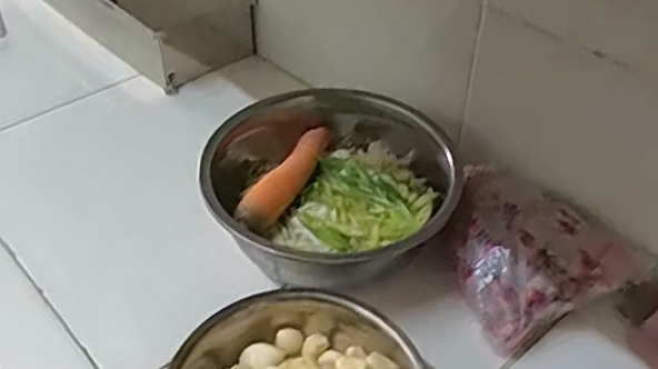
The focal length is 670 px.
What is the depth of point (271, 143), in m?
0.579
